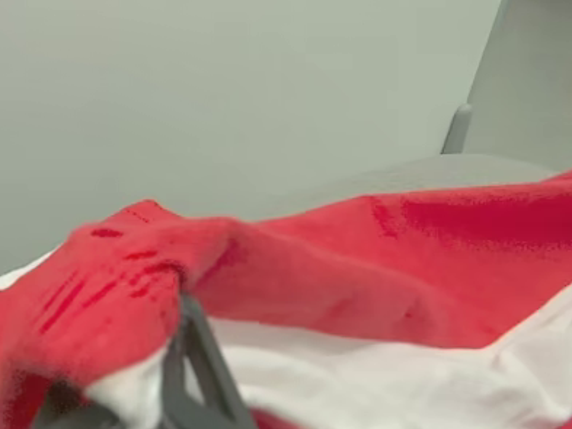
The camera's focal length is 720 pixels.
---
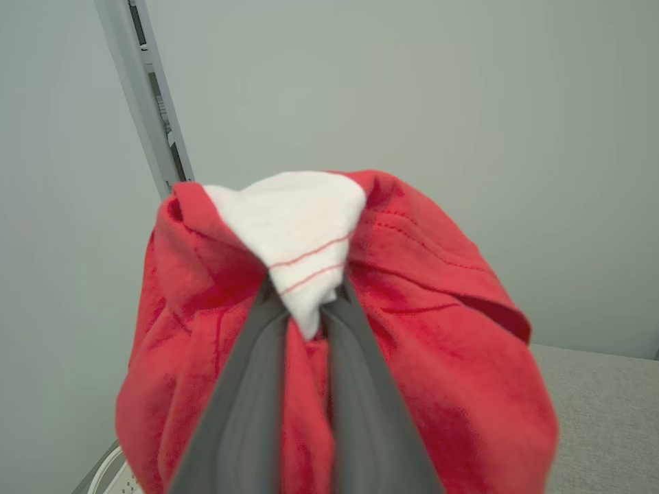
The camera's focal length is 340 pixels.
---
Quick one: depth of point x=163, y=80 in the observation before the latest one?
28.4in.
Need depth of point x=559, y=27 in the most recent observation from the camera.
14.8in.
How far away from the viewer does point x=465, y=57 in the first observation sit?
45.4in.
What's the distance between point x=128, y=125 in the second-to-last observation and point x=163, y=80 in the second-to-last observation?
2.3in.
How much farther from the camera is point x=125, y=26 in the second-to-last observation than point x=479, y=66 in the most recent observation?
9.7in.
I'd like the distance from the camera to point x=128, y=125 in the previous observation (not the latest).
28.0in.
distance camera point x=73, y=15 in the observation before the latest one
24.1in.
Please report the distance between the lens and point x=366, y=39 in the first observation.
37.6in.
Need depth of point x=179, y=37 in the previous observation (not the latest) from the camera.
28.2in.
